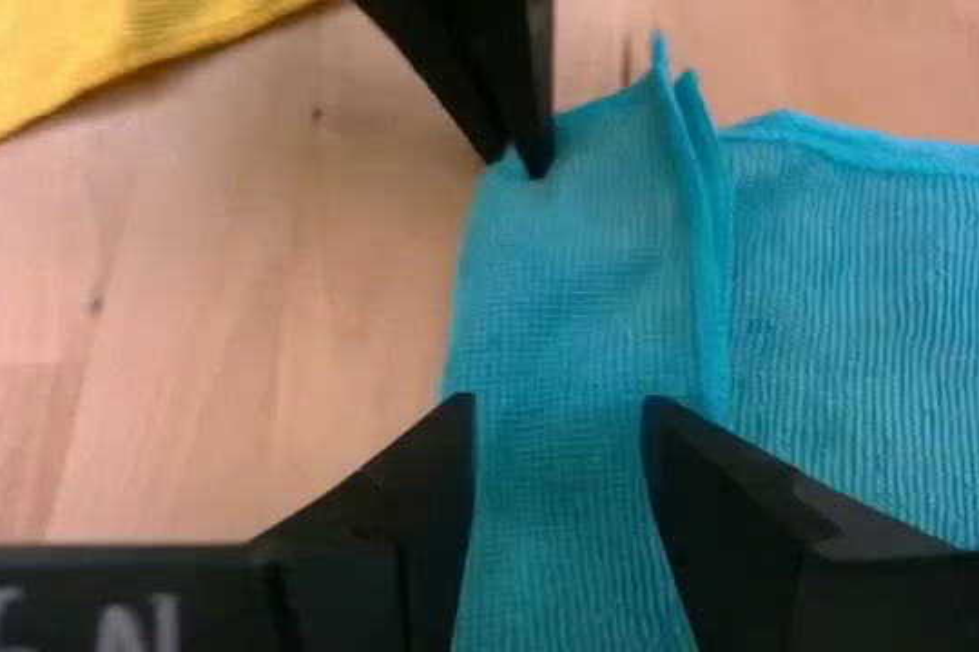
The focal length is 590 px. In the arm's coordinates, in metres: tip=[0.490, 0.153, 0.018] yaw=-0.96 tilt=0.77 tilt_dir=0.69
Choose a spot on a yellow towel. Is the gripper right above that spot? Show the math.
Yellow towel: at (26, 51)
Going straight down, the gripper lands at: (568, 447)
Error right in the image: about -0.154 m
Error up in the image: about 0.115 m
Image right, in the arm's axes = (cos(yaw), sin(yaw)) = (cos(-0.96), sin(-0.96)) = (0.574, -0.819)
Image up, in the arm's axes = (-sin(yaw), cos(yaw)) = (0.819, 0.574)
Move = error right * image right + error up * image up = -0.154 * (0.574, -0.819) + 0.115 * (0.819, 0.574) = (0.006, 0.192) m
Goal = tip + move = (0.490, 0.153) + (0.006, 0.192) = (0.496, 0.345) m
Length of the move = sqrt(0.006^2 + 0.192^2) = 0.192 m
Lined up (within 0.02 m)? 0.192 >= 0.02, so no
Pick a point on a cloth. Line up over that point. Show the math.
Cloth: at (811, 274)
Going straight down, the gripper lands at: (568, 447)
Error right in the image: about 0.059 m
Error up in the image: about 0.041 m
Image right, in the arm's axes = (cos(yaw), sin(yaw)) = (cos(-0.96), sin(-0.96)) = (0.574, -0.819)
Image up, in the arm's axes = (-sin(yaw), cos(yaw)) = (0.819, 0.574)
Move = error right * image right + error up * image up = 0.059 * (0.574, -0.819) + 0.041 * (0.819, 0.574) = (0.067, -0.025) m
Goal = tip + move = (0.490, 0.153) + (0.067, -0.025) = (0.557, 0.128) m
Length of the move = sqrt(0.067^2 + (-0.025)^2) = 0.072 m
Already lined up (within 0.02 m)? 0.072 >= 0.02, so no
